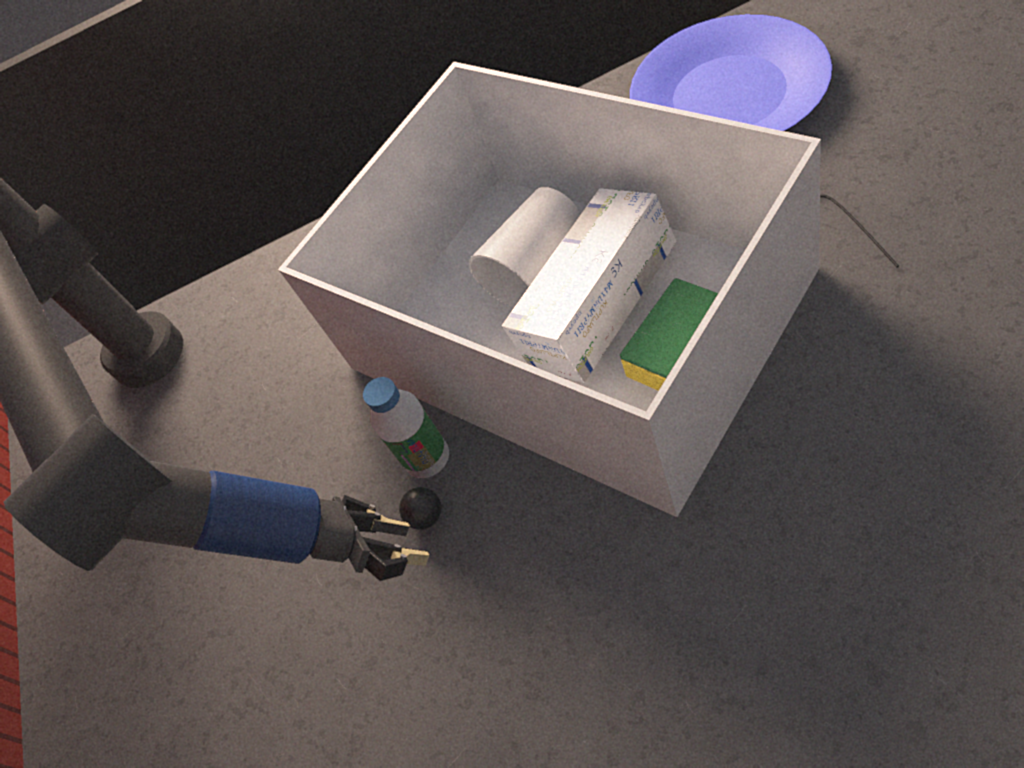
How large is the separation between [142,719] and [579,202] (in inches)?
27.22

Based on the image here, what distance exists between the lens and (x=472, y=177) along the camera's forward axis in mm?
1047

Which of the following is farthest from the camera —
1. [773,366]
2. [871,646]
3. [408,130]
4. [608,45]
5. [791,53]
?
[608,45]

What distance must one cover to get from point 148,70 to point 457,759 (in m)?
1.051

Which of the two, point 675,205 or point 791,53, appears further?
point 791,53

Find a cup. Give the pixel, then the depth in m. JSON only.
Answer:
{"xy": [523, 245], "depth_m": 0.917}

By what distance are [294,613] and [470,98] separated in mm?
566

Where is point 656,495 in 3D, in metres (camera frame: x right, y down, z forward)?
(0.125, 0.096, 0.783)

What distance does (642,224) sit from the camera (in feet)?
2.934

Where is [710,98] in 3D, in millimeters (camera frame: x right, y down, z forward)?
(233, -336, 1067)

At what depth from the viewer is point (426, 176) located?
0.980 m

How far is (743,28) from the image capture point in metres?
1.098

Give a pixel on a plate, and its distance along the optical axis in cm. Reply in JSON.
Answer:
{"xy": [738, 71], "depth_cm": 107.9}

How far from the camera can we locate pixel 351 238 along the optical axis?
3.013 ft

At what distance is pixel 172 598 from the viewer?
0.896 m

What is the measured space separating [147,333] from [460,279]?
1.210ft

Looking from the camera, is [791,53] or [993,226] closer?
[993,226]

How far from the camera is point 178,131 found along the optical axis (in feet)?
4.527

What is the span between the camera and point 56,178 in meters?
1.362
